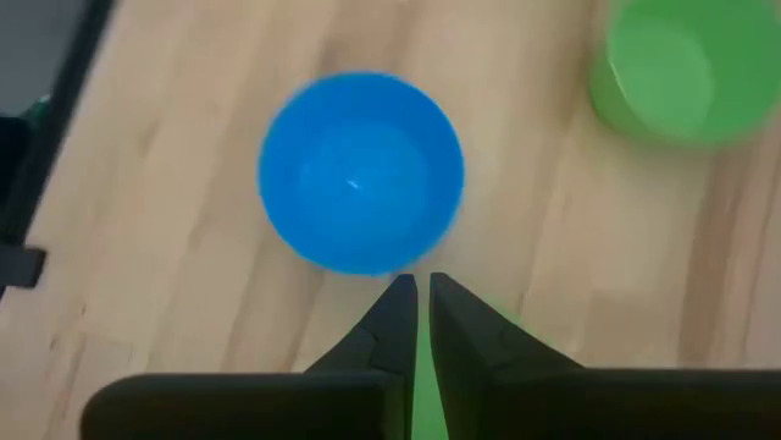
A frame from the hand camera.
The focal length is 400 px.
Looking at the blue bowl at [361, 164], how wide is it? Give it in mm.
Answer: 119mm
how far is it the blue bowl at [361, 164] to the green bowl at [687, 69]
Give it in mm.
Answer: 249mm
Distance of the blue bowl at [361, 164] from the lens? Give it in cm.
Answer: 27.2cm
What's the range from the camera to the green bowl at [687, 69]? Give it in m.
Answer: 0.287m
